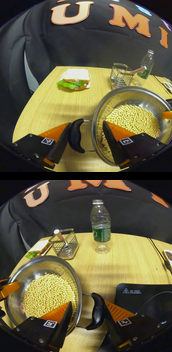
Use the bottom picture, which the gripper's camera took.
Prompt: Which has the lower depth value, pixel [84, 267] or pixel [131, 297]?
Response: Pixel [131, 297] is the nearer one.

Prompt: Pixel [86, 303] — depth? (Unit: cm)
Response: Approximately 17.1 centimeters.

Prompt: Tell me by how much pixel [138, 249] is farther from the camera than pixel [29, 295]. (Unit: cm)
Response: Looks like 9.0 centimeters.

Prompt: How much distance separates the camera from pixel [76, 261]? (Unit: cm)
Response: That's 28.4 centimeters.

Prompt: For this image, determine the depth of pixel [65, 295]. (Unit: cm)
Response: I'd estimate 17.8 centimeters.

